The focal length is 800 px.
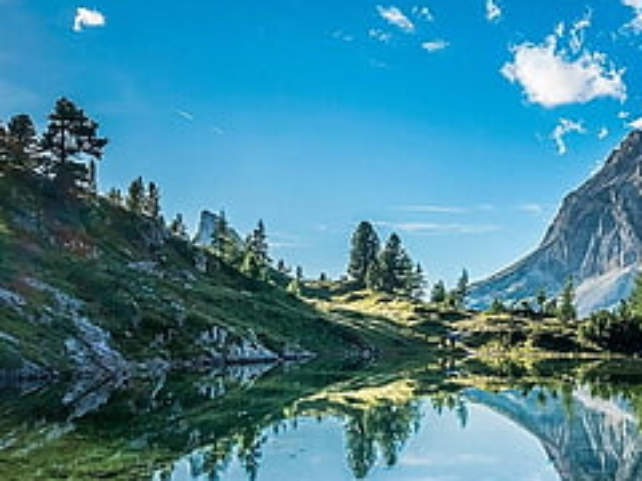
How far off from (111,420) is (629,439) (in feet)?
100

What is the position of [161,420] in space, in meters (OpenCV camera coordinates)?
(-8.87, 11.04, 52.34)

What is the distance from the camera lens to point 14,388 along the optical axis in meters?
79.0

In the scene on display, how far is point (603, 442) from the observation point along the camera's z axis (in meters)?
40.0

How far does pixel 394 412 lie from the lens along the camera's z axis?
190 ft

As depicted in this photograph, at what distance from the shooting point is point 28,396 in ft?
227

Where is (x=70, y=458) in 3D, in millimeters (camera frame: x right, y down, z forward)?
(-9788, 9136, 36789)

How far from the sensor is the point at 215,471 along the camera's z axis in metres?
34.2

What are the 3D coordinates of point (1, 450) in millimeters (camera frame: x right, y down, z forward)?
(-13135, 9150, 38979)

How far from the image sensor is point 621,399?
63.6 metres

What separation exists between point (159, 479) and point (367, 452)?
35.5 feet

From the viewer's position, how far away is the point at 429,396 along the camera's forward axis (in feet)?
238

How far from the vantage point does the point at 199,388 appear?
82.0 meters

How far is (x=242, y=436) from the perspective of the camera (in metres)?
44.7
